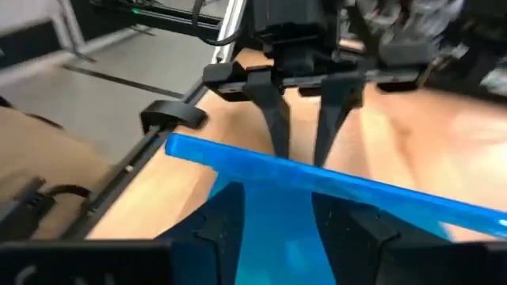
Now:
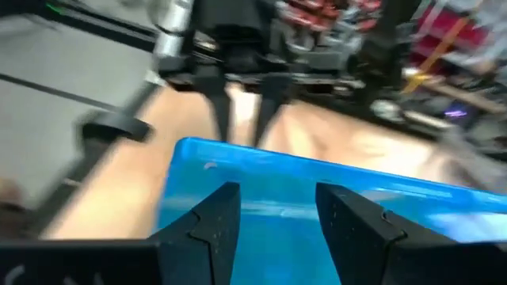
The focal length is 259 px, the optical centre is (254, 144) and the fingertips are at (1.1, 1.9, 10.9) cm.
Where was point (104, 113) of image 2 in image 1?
[163, 102]
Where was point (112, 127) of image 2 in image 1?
[170, 115]
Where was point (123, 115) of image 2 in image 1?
[182, 103]
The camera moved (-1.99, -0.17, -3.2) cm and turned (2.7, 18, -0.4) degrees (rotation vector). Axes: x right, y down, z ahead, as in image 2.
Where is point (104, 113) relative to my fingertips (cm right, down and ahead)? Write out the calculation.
In image 1: (163, 102)
Lens distortion: small
Corrected for the turn = (163, 102) rotated by (-2.7, -18, 0.4) degrees = (58, 107)
Shift in x = 58 - 104 = -46 px
Pixels from centre = 58 - 254 = -196 px
Depth = (focal length * move right - pixels from centre * move ahead) / shift = (259 * (-1.99) - (-196) * (-3.2)) / (-46) = (-515.41 - 627.2) / (-46) = -1142.61 / (-46) = 24.8 cm
Right of the camera: about -14.6 cm
Down from the camera: about -3.0 cm
From the fingertips = (right, down, depth) - fingertips = (-14.6, -3.0, 24.8) - (1.1, 1.9, 10.9) = (-15.7, -4.9, 13.9) cm
Would closing now pinch that exact spot? no
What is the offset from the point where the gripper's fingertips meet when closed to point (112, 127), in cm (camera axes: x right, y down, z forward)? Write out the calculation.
In image 1: (170, 115)
Lens distortion: small
Corrected for the turn = (170, 115) rotated by (-2.7, -18, 0.4) degrees = (67, 122)
Shift in x = 67 - 112 = -45 px
Pixels from centre = 67 - 254 = -187 px
Depth = (focal length * move right - pixels from centre * move ahead) / shift = (259 * (-1.99) - (-187) * (-3.2)) / (-45) = (-515.41 - 598.4) / (-45) = -1113.81 / (-45) = 24.8 cm
Right of the camera: about -13.8 cm
Down from the camera: about -1.7 cm
From the fingertips = (right, down, depth) - fingertips = (-13.8, -1.7, 24.8) - (1.1, 1.9, 10.9) = (-14.9, -3.6, 13.9) cm
Would closing now pinch that exact spot? no
